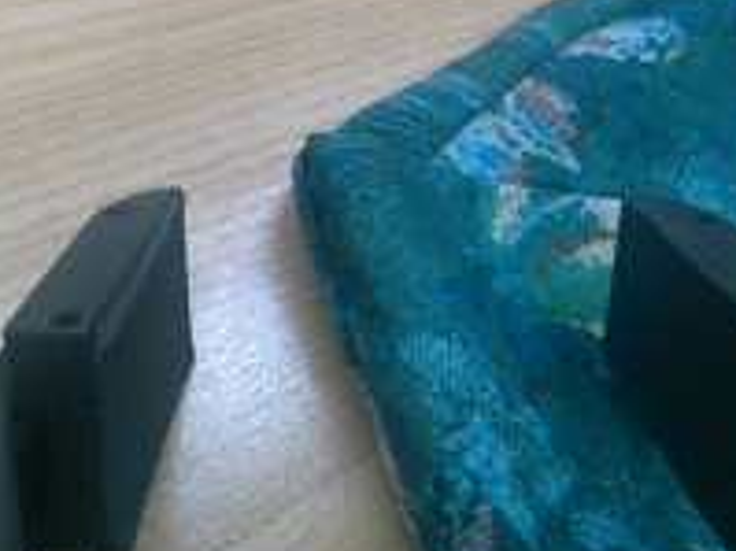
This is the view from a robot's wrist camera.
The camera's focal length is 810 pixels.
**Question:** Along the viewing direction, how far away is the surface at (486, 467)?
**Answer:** roughly 10.0 cm

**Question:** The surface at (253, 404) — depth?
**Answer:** roughly 10.7 cm

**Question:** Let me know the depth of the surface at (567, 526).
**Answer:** roughly 10.0 cm

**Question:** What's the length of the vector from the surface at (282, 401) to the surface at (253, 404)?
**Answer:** roughly 0.4 cm

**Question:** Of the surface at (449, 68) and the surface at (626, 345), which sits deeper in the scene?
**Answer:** the surface at (449, 68)

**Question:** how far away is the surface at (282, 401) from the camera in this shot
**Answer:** roughly 10.8 cm

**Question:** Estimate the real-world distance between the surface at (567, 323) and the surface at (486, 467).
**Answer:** roughly 2.0 cm

